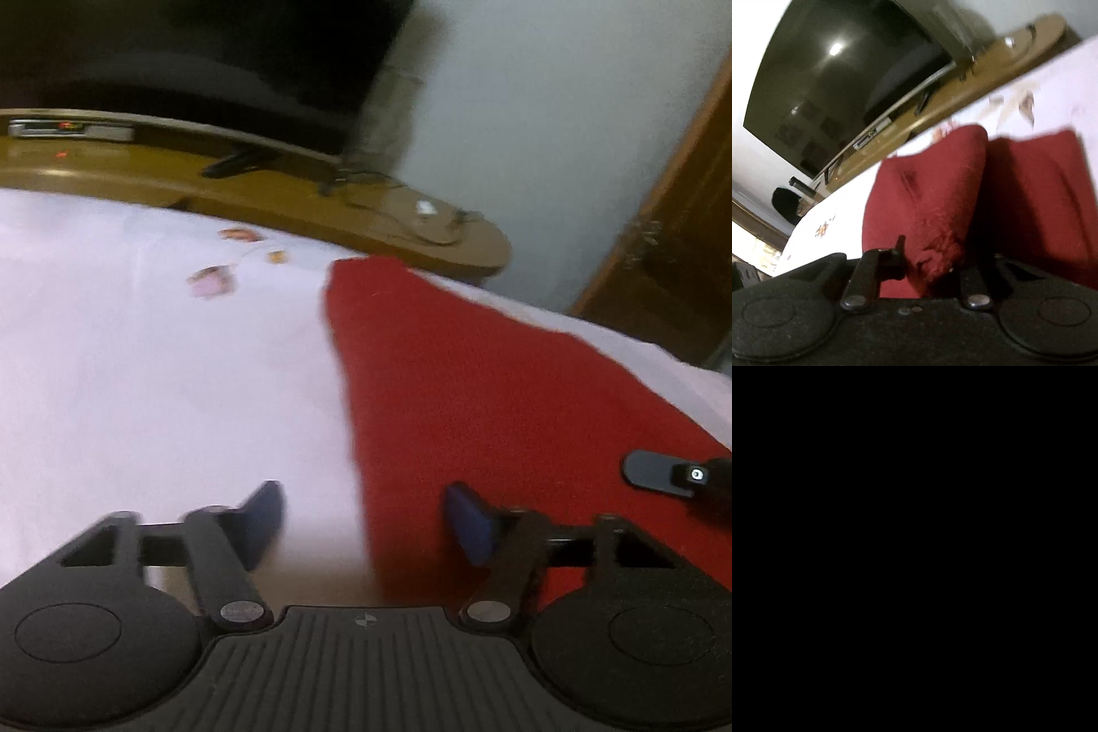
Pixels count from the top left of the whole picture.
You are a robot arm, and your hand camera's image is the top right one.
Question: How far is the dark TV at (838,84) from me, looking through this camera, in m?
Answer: 0.815

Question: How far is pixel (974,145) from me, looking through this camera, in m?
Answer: 0.149

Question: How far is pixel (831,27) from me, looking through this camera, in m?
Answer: 0.608

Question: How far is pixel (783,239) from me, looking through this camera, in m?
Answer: 2.703

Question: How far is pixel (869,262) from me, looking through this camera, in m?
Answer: 0.082

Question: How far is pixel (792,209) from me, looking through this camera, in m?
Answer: 2.066

